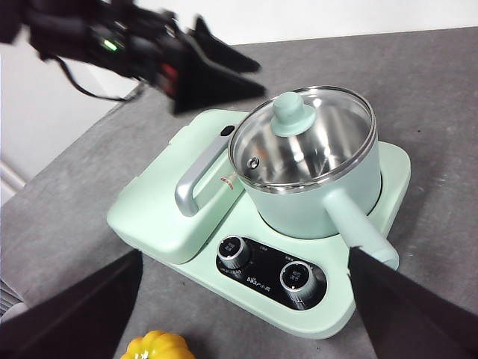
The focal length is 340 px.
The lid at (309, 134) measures 4 inches across.
